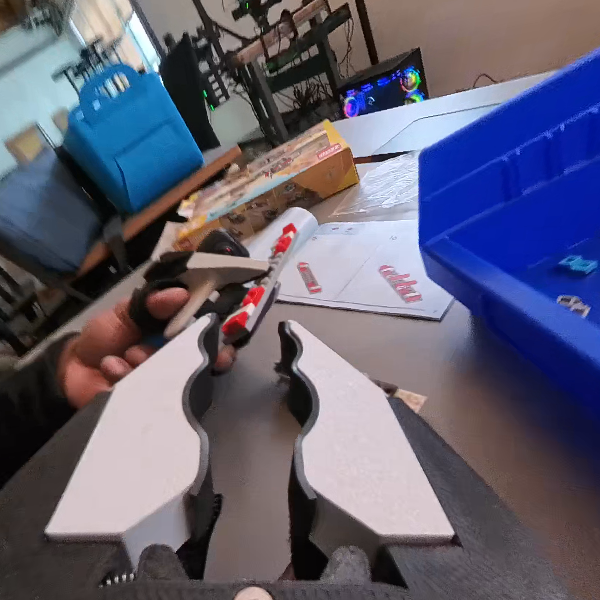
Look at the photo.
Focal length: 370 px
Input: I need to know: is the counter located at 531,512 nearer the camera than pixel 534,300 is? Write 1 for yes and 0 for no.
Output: 1
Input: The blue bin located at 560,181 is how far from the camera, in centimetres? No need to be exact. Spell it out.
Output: Twenty-five centimetres
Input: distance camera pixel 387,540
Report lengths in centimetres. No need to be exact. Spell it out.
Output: Six centimetres
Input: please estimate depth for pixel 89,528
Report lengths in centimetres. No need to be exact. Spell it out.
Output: Five centimetres
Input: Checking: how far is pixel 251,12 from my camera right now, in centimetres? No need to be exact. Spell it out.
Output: Two hundred seventy-two centimetres
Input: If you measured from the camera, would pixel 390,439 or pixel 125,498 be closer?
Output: Pixel 125,498
